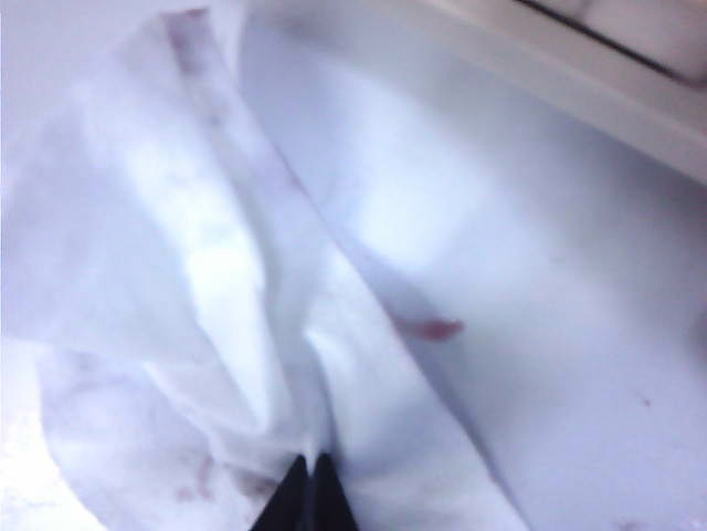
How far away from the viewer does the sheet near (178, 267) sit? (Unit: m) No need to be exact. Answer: 0.12 metres from the camera.
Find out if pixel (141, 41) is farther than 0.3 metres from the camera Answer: no
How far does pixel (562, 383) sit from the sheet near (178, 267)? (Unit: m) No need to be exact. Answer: Around 0.09 metres.
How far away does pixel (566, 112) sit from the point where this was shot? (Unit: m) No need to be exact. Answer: Maybe 0.11 metres.
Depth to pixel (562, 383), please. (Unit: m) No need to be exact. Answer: 0.11 metres, roughly.
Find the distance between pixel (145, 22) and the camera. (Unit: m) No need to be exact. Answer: I'd say 0.12 metres.
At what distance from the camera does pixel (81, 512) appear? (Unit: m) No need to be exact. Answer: I'd estimate 0.12 metres.
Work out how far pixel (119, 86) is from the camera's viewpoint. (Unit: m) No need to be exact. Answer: I'd estimate 0.12 metres.
